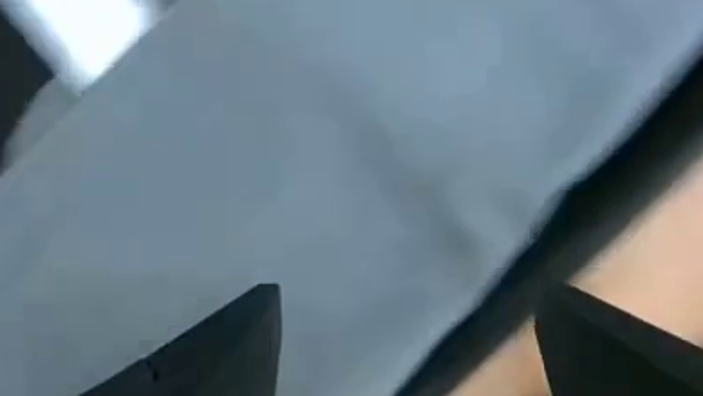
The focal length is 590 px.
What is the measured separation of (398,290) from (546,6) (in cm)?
10.4

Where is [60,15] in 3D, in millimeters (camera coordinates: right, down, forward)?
(-85, -54, 176)

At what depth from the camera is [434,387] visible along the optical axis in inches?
7.22

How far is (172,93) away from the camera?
0.593ft

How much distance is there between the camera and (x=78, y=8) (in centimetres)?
17.6

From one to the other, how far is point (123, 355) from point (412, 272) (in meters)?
0.091

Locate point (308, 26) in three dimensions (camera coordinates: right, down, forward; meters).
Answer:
(-0.013, -0.054, 0.187)

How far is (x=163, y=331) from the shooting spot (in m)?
0.176

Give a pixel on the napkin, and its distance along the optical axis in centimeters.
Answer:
[389, 127], 18.9 centimeters

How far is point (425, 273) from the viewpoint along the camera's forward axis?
0.189 m

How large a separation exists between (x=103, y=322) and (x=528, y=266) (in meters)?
0.133

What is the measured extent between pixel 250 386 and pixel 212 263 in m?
0.099

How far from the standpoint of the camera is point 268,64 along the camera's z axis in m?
0.185

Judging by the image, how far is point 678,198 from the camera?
0.192 m

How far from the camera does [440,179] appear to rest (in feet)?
0.620
